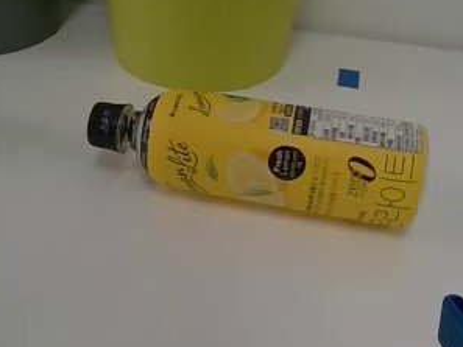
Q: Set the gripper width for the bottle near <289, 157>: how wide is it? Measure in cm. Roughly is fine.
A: 6 centimeters
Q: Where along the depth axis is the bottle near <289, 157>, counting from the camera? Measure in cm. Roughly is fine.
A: 35 centimeters
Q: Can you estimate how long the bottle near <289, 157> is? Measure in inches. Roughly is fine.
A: 8 inches
